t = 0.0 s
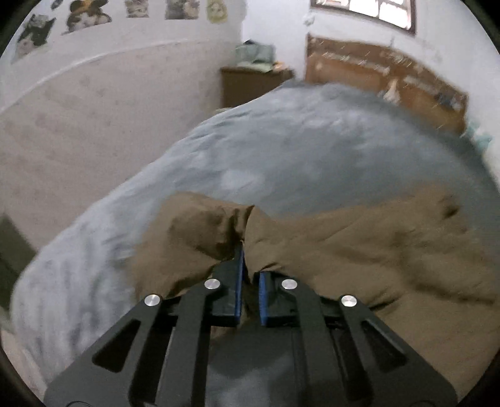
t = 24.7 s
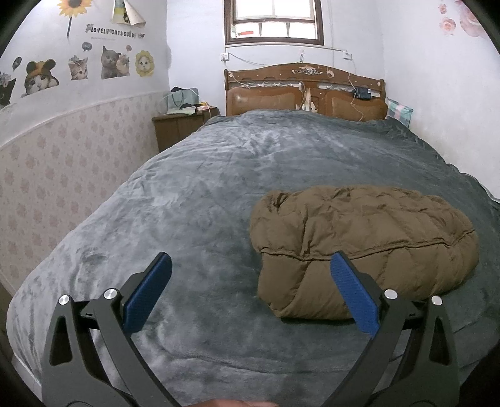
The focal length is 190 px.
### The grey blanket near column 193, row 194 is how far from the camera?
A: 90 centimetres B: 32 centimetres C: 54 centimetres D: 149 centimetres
C

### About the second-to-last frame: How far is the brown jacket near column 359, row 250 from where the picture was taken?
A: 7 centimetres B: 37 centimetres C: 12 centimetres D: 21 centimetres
D

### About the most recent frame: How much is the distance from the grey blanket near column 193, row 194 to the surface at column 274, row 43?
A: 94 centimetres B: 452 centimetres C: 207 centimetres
C

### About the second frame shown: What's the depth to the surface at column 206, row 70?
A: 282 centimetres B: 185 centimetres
B

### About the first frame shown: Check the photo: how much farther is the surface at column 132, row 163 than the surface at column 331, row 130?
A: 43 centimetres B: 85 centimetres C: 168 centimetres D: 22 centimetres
A

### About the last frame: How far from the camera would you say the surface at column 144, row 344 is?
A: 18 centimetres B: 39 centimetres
A

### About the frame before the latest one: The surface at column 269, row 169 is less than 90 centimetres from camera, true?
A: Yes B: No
A

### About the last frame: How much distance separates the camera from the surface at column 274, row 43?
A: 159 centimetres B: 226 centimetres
A

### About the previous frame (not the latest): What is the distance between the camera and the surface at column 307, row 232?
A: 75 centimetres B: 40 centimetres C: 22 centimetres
C

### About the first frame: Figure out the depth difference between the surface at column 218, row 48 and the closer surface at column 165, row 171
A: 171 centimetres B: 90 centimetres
B

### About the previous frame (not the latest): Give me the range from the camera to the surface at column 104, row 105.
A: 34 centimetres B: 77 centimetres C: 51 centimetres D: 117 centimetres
B

